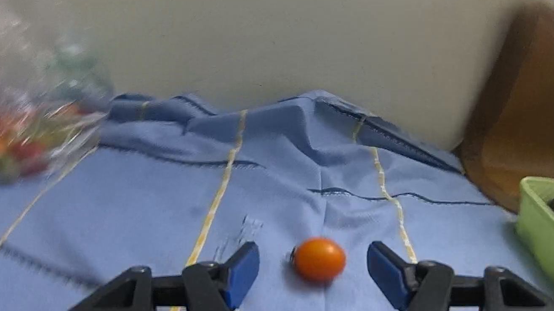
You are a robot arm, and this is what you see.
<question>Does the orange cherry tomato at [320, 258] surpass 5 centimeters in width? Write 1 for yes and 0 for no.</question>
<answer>0</answer>
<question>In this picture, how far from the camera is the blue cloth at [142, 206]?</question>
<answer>Around 21.3 centimeters.</answer>
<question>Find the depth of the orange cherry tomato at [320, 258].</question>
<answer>Around 18.2 centimeters.</answer>
